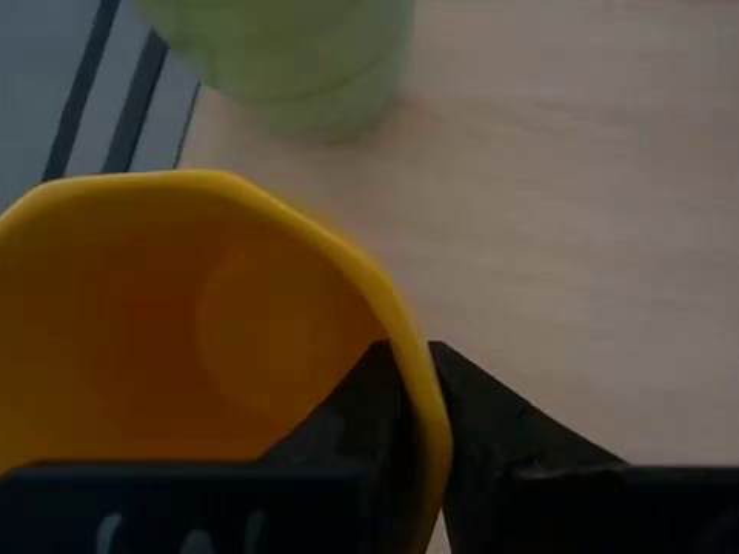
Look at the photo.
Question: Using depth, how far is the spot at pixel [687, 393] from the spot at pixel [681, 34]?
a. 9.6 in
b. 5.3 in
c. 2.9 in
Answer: b

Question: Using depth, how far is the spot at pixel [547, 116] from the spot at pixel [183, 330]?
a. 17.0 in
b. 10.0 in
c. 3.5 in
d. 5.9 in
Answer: d

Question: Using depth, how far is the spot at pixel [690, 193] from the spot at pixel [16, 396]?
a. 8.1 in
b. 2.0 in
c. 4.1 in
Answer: a

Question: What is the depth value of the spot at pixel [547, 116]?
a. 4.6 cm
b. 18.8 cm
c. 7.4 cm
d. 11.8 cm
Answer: b

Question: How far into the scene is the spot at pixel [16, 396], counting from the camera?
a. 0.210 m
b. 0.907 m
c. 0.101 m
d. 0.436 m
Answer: c

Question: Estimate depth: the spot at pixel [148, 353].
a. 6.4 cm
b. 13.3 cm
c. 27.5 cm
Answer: b

